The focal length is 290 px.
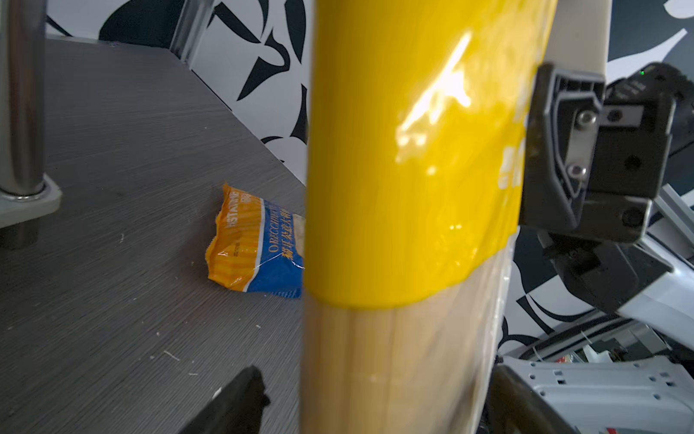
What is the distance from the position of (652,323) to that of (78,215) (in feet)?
1.840

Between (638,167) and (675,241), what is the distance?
56.1 centimetres

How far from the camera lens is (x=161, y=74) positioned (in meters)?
0.568

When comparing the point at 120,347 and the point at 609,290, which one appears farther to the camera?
the point at 120,347

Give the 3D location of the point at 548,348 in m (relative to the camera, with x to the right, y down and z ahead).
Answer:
(0.452, 0.276, 0.606)

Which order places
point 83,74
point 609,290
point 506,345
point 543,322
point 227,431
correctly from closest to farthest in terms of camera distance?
point 227,431
point 609,290
point 83,74
point 543,322
point 506,345

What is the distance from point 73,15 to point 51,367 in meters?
0.529

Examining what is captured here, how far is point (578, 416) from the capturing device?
29.3 cm

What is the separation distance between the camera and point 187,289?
1.149 feet

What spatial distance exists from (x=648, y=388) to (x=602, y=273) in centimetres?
18.8

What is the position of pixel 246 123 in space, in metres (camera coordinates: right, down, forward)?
(-0.237, -0.210, 0.721)

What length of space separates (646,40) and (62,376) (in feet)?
2.574

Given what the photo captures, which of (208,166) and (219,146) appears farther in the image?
(219,146)

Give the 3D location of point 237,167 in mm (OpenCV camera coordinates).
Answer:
(-193, -84, 539)

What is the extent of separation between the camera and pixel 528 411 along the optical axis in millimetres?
68

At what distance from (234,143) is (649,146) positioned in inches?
23.13

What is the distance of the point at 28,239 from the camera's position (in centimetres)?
28.4

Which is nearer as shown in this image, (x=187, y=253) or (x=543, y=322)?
(x=187, y=253)

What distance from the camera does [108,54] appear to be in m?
0.513

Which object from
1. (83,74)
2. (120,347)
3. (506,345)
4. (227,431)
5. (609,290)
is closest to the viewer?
(227,431)

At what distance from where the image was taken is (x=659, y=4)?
384mm

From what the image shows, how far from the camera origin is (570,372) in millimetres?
310

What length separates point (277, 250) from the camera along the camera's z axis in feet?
1.212
